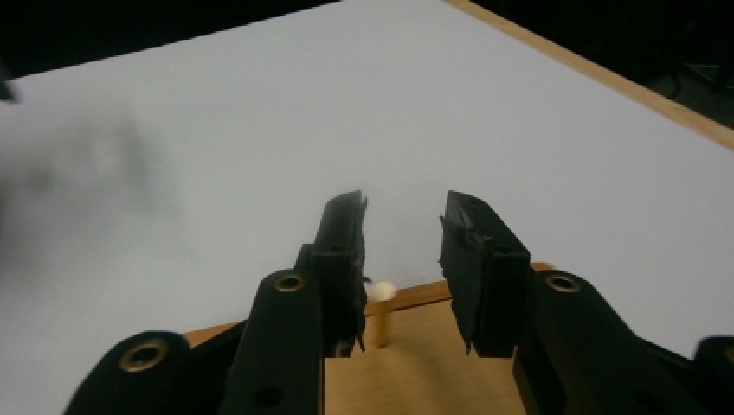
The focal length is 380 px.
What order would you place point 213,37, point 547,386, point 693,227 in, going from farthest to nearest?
1. point 213,37
2. point 693,227
3. point 547,386

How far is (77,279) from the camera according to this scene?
200mm

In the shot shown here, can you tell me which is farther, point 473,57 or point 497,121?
point 473,57

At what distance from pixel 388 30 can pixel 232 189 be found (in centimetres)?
24.8

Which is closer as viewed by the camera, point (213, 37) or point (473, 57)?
point (473, 57)

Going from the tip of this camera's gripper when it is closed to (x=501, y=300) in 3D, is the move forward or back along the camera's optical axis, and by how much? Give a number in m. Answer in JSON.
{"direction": "back", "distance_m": 0.037}

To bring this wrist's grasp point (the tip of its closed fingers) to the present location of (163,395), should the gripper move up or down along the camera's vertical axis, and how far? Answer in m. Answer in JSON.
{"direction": "down", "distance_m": 0.019}

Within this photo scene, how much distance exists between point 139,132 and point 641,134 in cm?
36.7

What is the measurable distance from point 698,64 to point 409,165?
1794mm

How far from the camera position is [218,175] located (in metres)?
0.250

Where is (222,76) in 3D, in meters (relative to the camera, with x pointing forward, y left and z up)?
(0.334, 0.128, 0.116)

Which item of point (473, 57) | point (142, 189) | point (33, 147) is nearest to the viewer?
point (142, 189)

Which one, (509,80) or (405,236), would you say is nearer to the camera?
(405,236)

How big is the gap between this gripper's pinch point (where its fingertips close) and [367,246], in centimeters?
9.7

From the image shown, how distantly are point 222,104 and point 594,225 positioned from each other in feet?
0.916

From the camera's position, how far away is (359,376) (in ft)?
0.490

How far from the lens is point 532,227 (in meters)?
0.212

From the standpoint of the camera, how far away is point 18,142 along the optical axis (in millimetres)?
280

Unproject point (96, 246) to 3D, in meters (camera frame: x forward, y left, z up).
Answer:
(0.213, 0.154, -0.023)

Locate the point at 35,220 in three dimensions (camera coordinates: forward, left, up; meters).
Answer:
(0.228, 0.202, -0.008)

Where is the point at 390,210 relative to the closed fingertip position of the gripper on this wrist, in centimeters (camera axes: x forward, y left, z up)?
(11.2, -0.5, 0.5)

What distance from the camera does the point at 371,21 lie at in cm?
40.1

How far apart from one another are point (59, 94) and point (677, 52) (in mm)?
1863

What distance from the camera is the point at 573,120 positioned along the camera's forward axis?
0.277 metres

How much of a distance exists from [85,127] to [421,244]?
0.903 ft

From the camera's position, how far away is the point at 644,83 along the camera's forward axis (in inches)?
56.49

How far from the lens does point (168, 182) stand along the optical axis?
246 millimetres
